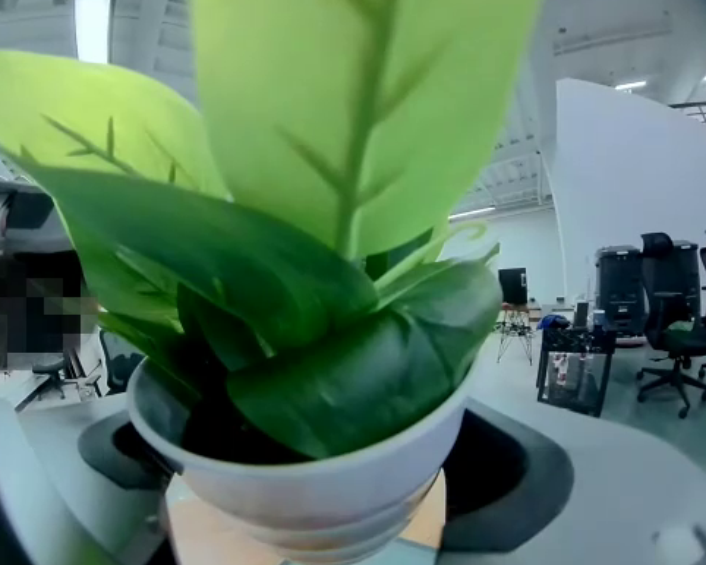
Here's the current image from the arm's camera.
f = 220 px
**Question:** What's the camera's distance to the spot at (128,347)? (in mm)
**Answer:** 1391

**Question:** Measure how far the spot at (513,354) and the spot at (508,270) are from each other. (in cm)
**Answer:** 124.8

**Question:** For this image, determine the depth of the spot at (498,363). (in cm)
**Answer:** 279.0

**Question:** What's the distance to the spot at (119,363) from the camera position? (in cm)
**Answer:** 129.4

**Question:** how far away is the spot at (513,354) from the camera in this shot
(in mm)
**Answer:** 2962

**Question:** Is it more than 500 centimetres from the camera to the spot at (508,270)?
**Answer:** Nope

